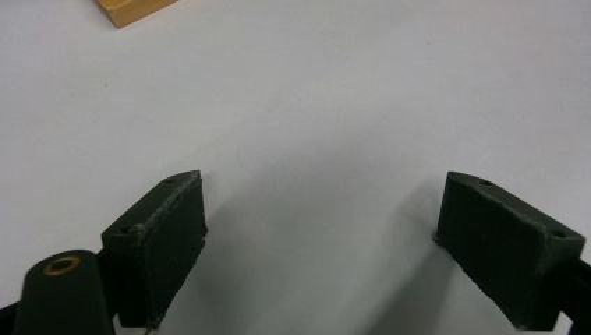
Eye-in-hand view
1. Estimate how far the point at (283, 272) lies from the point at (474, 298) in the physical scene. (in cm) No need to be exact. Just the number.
6
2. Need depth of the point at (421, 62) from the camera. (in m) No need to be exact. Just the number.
0.15
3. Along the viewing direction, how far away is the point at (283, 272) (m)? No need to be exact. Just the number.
0.10
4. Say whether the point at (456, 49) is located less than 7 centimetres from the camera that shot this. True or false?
False.
